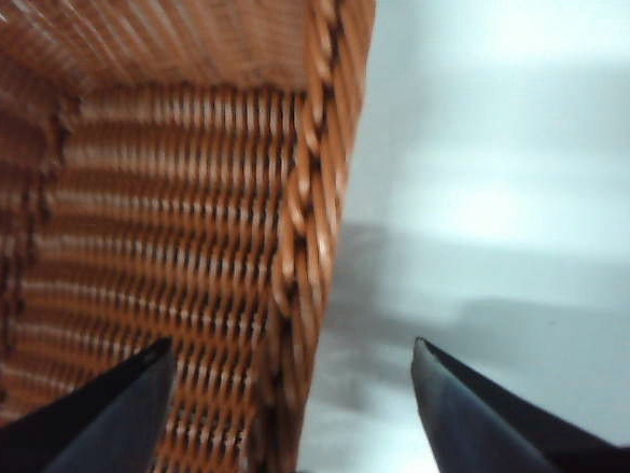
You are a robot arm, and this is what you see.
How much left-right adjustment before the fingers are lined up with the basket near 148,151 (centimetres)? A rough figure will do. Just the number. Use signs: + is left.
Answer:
+6
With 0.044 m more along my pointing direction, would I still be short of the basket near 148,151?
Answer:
yep
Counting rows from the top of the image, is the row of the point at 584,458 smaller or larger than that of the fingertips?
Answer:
larger
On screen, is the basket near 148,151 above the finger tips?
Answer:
yep
